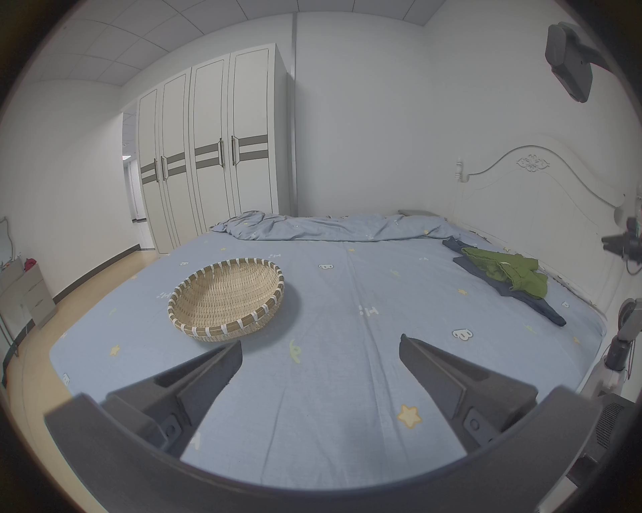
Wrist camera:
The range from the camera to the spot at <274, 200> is 1.34 m.
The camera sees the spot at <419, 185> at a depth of 1.73 m.
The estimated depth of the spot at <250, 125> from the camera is 1.08 m.
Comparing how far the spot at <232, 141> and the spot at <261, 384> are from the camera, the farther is the spot at <232, 141>.
